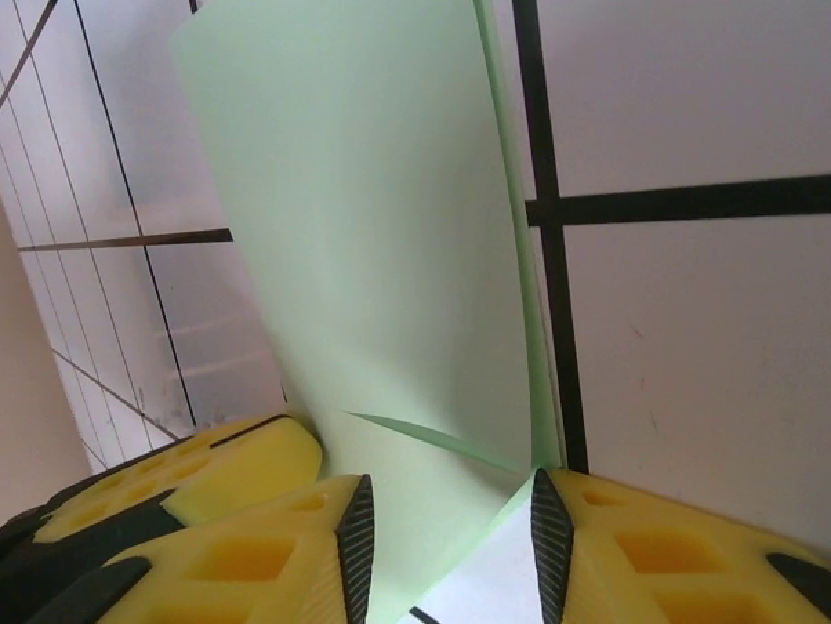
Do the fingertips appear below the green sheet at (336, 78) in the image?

yes

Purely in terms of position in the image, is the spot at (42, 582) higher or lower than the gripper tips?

lower

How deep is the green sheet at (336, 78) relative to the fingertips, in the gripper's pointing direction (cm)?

4.4

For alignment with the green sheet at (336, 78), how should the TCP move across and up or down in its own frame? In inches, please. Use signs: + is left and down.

0.9, -2.5

